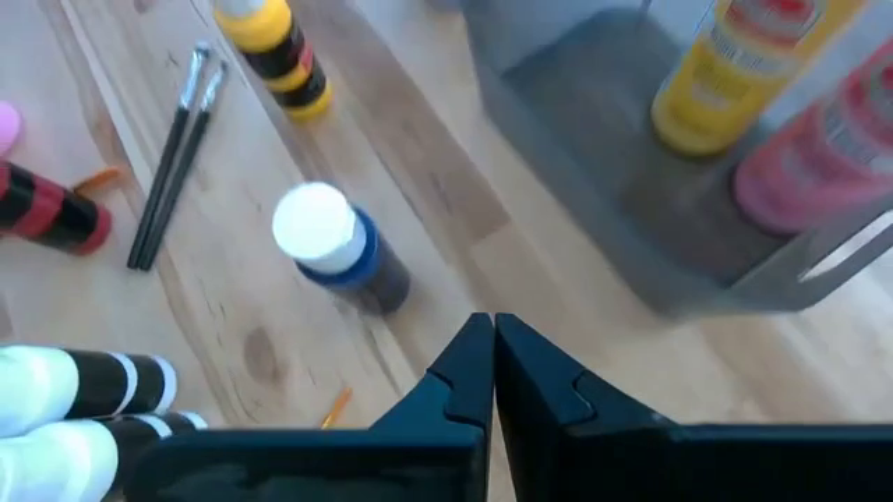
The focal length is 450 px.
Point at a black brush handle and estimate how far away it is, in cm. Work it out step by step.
Pixel: (193, 141)
Edges: (142, 269), (205, 110)
Size in the image = sqrt((205 - 142)^2 + (269 - 110)^2) = 171 px
Actual size ≈ 10.3 cm
Depth = focal length * actual size / size in the image = 450 * 10.3 / 171 = 27.1 cm
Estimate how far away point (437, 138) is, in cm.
26.5
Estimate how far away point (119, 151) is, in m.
0.277
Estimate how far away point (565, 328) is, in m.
0.229
